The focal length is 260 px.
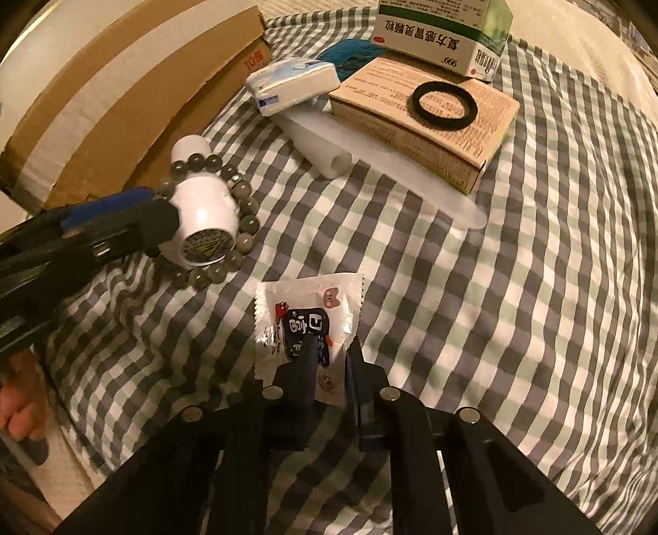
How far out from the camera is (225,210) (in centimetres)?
12.3

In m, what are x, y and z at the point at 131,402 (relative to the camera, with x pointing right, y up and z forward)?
(-0.116, -0.078, 0.106)

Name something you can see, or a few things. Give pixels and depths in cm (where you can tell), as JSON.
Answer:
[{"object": "checked bed cover", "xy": [522, 287], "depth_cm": 9.6}, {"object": "white bottle", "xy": [202, 217], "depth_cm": 11.6}, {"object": "small snack packet", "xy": [309, 313], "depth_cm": 11.3}, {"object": "bead bracelet", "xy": [241, 221]}]

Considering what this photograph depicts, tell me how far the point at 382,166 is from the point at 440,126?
0.130 feet

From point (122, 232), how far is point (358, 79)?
0.155m

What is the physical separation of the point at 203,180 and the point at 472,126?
147 mm

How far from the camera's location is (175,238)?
0.112 metres

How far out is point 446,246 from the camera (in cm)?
11.5

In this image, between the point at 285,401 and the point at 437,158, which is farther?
the point at 437,158

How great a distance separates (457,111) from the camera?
0.112 m

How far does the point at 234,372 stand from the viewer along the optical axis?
11.9 centimetres

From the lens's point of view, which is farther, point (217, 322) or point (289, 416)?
point (217, 322)

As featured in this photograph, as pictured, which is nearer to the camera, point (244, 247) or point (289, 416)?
point (289, 416)

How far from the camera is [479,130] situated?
0.351 feet

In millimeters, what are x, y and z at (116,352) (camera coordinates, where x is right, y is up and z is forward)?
(-143, -56, 126)

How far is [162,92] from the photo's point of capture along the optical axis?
0.129 metres

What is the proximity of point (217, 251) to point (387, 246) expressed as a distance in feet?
0.284

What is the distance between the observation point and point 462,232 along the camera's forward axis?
115 millimetres
